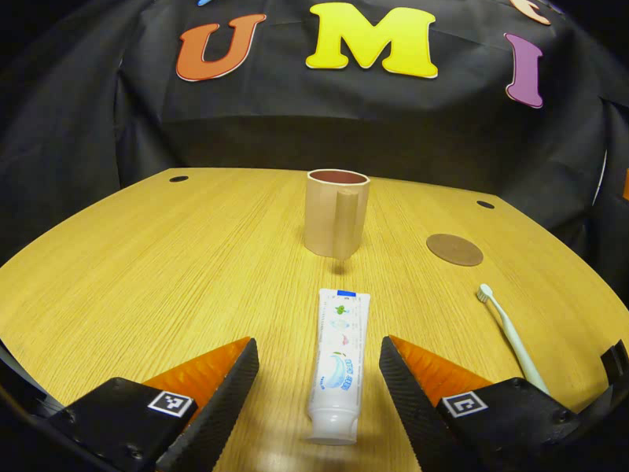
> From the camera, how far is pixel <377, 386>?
14.4 cm
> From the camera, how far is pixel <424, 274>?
26.5 cm
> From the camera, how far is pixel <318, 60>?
48.6 cm
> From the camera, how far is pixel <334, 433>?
10.0 cm
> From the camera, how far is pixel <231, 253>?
28.7 cm
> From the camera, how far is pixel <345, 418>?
10.8 cm
